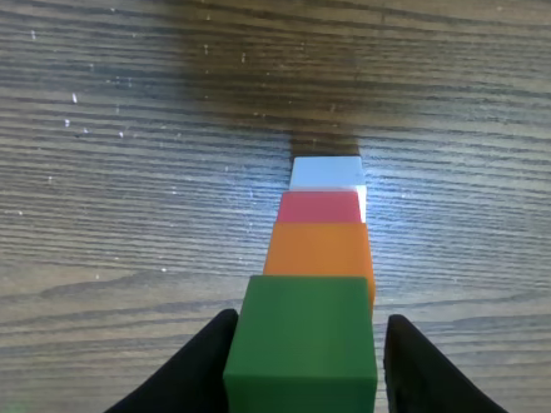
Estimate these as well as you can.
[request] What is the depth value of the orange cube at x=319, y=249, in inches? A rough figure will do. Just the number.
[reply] 4
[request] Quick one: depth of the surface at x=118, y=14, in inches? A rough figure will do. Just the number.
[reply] 6
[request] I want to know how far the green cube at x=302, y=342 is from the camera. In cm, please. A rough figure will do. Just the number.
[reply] 7
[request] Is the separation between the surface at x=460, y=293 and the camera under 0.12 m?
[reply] No.
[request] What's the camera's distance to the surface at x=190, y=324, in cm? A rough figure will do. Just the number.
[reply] 21
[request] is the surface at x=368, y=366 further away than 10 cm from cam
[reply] No.
